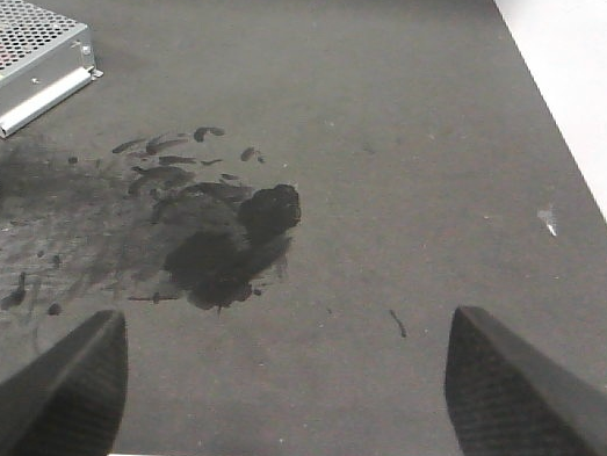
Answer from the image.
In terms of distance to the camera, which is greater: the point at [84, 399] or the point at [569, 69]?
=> the point at [569, 69]
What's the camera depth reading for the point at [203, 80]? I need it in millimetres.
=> I'd estimate 455 millimeters.
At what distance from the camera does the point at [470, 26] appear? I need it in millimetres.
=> The point at [470, 26] sits about 547 millimeters away.
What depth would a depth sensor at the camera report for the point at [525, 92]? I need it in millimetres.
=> 477 millimeters, roughly.
